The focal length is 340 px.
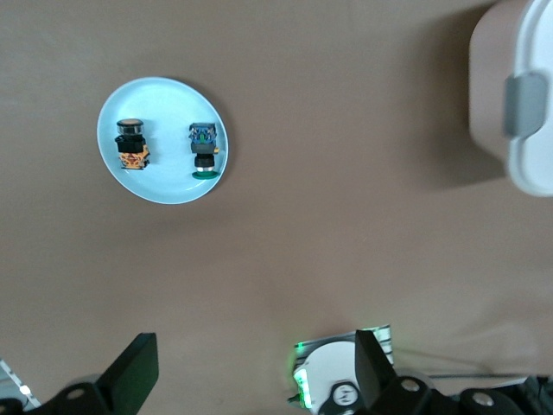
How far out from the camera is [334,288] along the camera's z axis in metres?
0.626

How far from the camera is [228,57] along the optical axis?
45.2 cm

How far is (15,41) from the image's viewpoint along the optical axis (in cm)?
43.4

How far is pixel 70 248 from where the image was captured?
0.569 meters

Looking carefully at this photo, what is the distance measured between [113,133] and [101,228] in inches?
6.60

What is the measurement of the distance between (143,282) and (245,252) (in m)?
0.196

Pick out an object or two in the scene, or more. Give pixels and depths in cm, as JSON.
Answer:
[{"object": "orange switch", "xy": [132, 147], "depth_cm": 46.6}, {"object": "green-capped switch", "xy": [205, 151], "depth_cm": 47.5}, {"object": "plate", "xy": [165, 178], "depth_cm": 52.2}]

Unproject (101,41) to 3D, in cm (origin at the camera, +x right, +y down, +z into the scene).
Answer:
(-23.4, -22.3, 43.7)

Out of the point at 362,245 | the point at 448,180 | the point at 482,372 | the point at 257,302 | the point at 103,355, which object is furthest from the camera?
the point at 482,372

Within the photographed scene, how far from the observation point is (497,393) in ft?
0.313

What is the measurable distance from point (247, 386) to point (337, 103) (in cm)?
61.6

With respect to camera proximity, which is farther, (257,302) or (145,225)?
(257,302)

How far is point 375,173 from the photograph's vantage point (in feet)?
1.743

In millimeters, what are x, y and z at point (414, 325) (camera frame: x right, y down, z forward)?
(275, 232, 677)

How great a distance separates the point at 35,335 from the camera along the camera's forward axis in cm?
64.8

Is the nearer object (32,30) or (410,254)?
(32,30)

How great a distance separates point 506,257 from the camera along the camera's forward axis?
2.010ft

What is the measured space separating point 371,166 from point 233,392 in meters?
0.574
